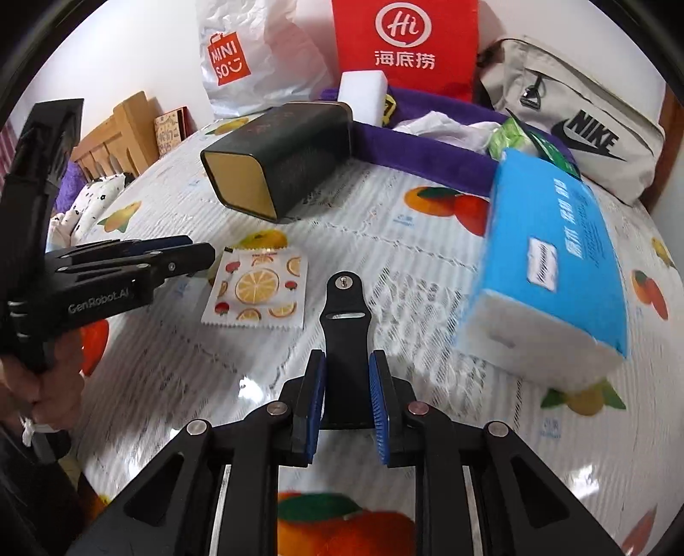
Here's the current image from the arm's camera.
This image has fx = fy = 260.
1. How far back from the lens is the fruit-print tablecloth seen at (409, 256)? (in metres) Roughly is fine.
~0.17m
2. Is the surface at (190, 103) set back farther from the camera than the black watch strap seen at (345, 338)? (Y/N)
Y
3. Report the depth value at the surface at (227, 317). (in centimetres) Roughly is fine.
~15cm
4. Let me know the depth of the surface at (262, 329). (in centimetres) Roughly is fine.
~14cm
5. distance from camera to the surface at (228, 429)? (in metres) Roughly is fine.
~0.07m
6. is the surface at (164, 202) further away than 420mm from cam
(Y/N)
N
